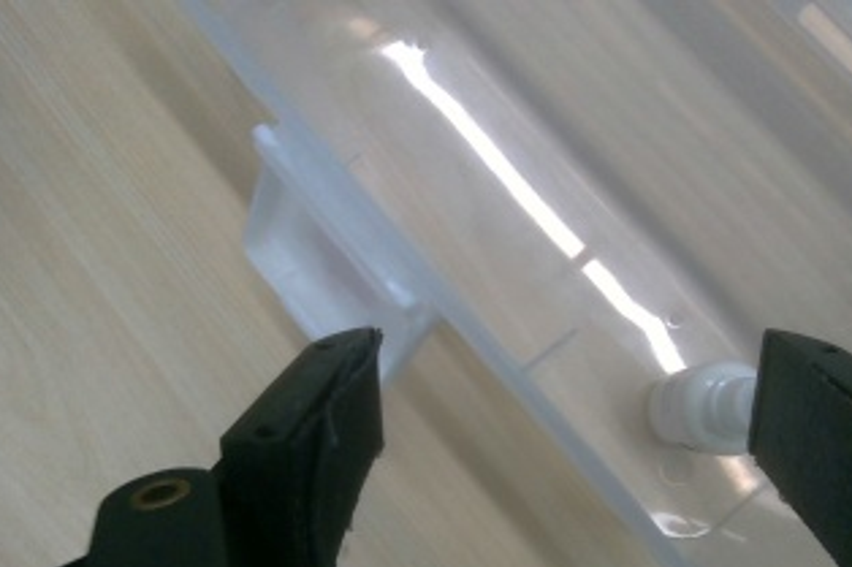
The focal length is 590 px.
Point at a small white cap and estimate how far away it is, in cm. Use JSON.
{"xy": [695, 405], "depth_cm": 18.8}
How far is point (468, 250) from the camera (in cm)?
24.9
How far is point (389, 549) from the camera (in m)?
0.230
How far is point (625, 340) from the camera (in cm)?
24.4
